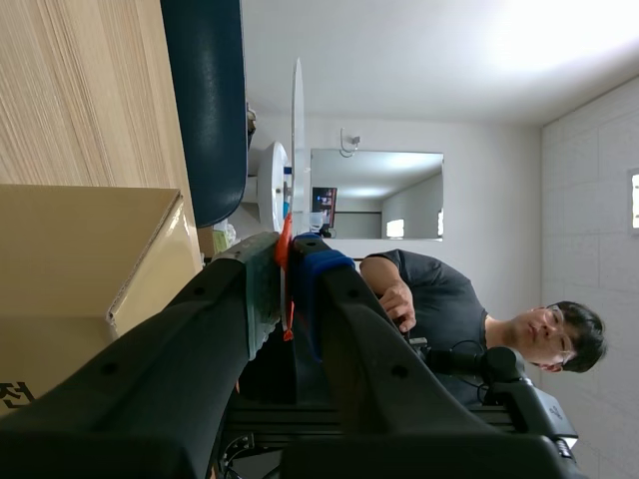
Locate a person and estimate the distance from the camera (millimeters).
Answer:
(439,300), 1116 millimeters

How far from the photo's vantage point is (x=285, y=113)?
2.518m

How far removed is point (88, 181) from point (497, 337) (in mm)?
1112

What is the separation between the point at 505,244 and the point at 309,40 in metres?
1.750

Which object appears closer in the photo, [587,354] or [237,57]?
[237,57]

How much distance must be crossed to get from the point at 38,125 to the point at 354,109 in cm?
233.4

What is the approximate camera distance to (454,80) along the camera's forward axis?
2.021 metres

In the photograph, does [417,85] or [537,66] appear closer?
[537,66]

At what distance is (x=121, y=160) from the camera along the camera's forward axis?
355 mm

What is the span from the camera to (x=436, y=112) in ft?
7.955

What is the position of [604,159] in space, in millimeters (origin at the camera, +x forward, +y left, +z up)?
(2076, -1503, 421)

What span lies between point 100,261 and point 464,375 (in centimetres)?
96.8

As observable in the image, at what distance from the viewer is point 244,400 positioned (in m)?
0.874

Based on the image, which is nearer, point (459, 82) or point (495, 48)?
point (495, 48)

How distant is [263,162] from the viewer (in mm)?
2215

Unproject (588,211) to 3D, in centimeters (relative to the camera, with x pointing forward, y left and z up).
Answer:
(216.8, -147.7, 14.7)

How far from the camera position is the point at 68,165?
27.6 cm

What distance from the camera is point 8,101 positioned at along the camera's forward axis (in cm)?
21.9
